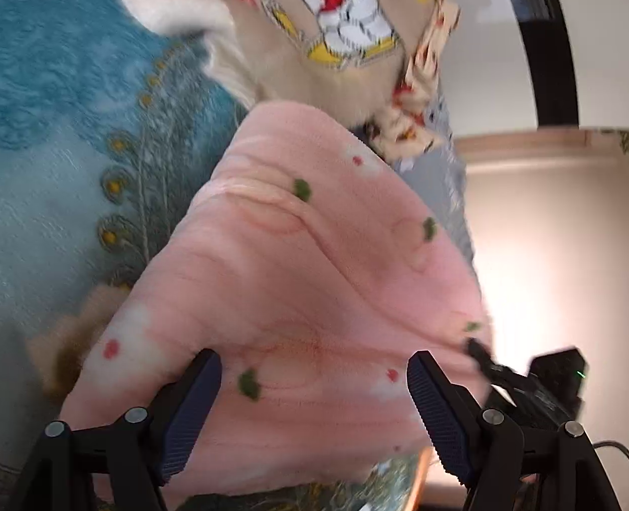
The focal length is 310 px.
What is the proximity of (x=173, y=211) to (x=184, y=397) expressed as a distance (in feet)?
0.413

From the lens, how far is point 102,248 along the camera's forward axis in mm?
132

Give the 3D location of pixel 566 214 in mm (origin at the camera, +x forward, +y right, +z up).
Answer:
(1513, 1657, 288)

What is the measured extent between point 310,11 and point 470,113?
151.7 centimetres

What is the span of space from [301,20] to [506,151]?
2074 millimetres

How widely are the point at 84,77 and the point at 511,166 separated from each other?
7.551ft

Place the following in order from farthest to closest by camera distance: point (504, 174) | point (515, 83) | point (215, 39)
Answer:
point (504, 174) → point (515, 83) → point (215, 39)

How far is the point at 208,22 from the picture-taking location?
156 millimetres

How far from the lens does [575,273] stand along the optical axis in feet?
4.703

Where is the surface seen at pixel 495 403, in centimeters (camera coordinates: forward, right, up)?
(24.1, 18.1, -14.5)

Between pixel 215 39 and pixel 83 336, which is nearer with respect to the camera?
pixel 83 336

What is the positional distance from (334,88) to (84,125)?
0.203m

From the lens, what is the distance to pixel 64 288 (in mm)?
113

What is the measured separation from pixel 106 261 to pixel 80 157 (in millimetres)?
58

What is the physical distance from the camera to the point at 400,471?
47.4 cm

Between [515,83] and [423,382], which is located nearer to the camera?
[423,382]

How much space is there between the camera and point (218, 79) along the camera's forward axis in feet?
0.641

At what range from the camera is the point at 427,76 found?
0.926ft

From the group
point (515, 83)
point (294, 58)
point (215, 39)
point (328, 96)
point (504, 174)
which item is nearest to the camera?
point (215, 39)

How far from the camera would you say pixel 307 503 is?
244 millimetres

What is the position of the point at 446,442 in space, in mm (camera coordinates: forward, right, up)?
(73, 40, -55)

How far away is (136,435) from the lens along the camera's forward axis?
0.193 feet

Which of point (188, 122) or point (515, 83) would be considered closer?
point (188, 122)
